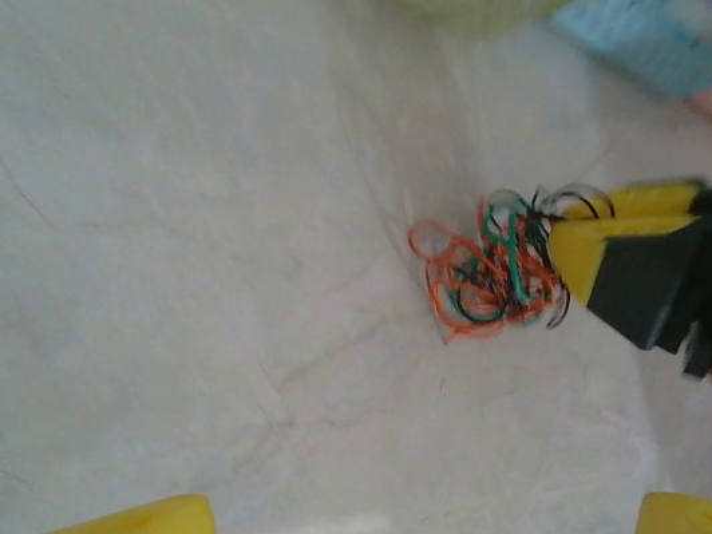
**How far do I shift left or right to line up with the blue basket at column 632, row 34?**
137 mm right.

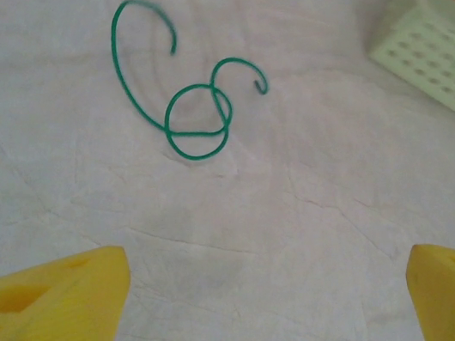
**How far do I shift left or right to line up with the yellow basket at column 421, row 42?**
118 mm right.

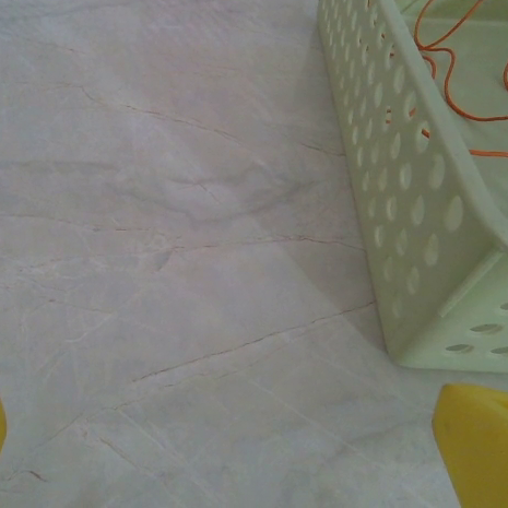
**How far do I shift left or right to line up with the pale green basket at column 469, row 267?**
59 mm right.

